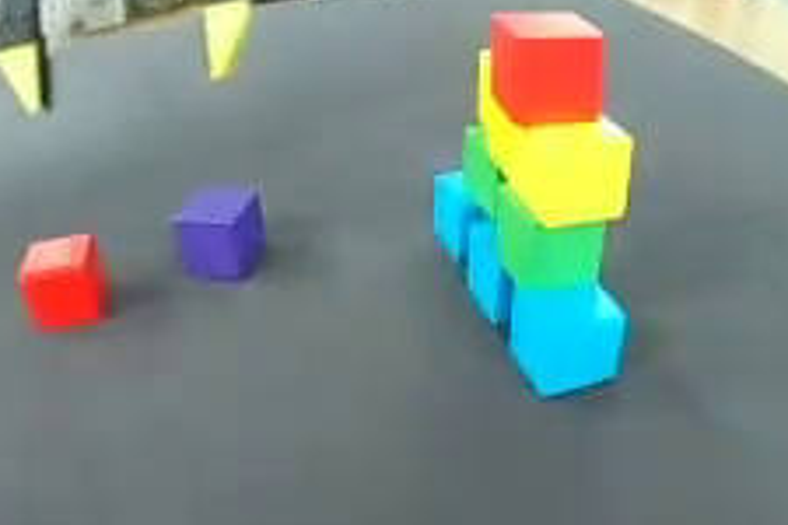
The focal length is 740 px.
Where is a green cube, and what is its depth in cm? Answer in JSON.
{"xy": [541, 253], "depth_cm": 24.0}
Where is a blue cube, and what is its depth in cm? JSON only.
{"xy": [565, 337], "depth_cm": 24.3}
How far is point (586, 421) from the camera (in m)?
0.245
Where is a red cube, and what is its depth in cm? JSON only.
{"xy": [61, 278], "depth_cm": 29.4}
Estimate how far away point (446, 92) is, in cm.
47.7
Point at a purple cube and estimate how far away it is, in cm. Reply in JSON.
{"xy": [222, 225], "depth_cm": 30.6}
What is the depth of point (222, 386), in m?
0.273
